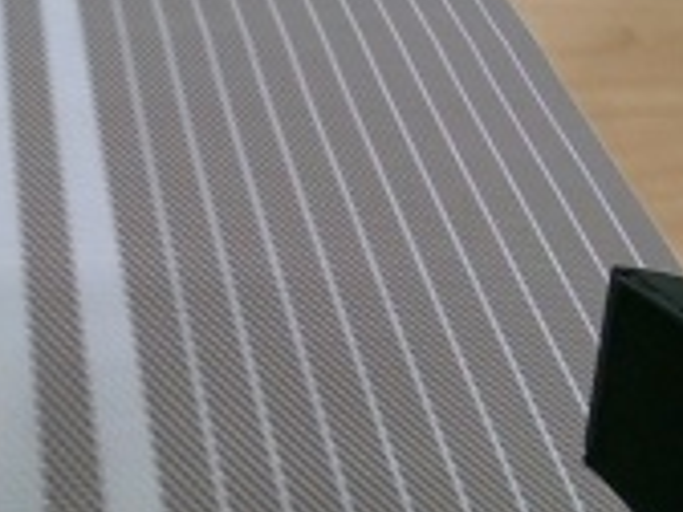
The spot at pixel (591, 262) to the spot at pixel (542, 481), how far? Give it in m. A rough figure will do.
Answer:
0.07 meters
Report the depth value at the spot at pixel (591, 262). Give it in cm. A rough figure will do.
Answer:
25 centimeters
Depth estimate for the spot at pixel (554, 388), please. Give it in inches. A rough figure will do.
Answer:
9 inches
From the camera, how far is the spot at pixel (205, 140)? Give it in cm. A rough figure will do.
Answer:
24 centimeters
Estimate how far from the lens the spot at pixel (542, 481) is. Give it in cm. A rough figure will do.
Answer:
20 centimeters
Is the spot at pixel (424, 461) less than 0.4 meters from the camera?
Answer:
Yep
